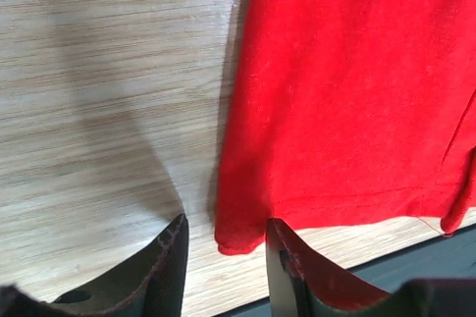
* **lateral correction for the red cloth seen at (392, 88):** right
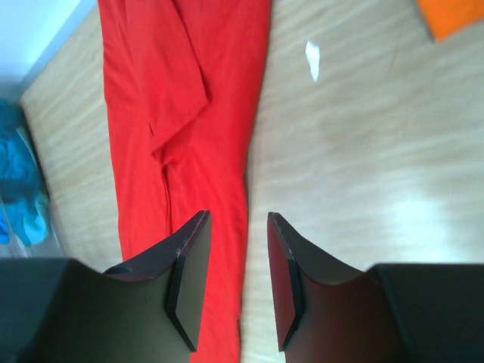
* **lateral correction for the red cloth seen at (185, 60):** left
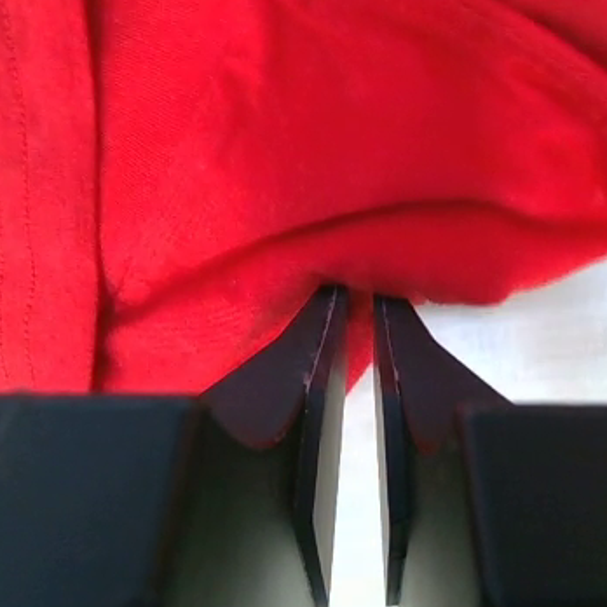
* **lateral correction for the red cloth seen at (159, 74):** left
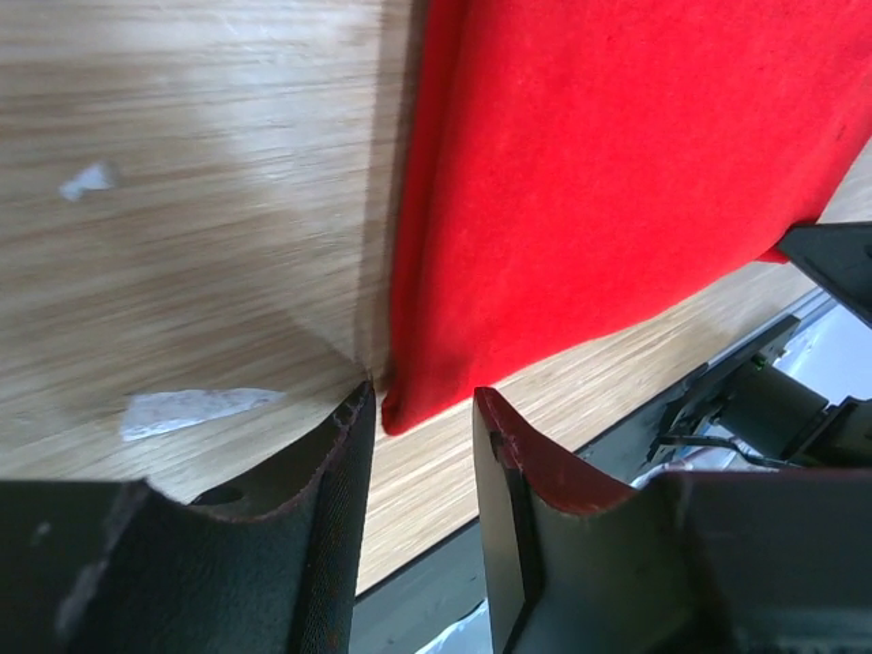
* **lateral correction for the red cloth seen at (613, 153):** right
